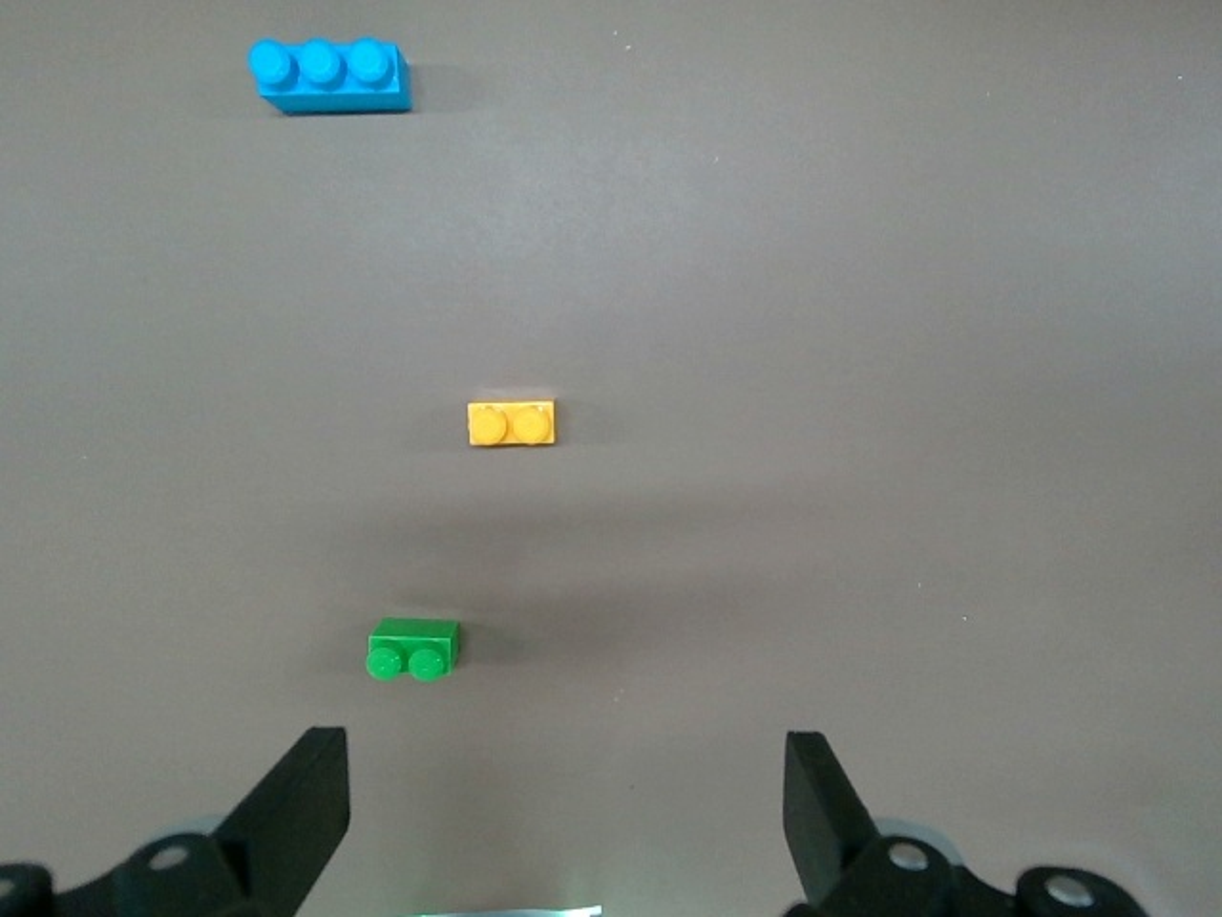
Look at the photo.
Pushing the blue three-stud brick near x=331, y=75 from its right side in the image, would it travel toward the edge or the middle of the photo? The edge
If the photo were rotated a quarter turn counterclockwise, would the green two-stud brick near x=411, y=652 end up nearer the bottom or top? Bottom
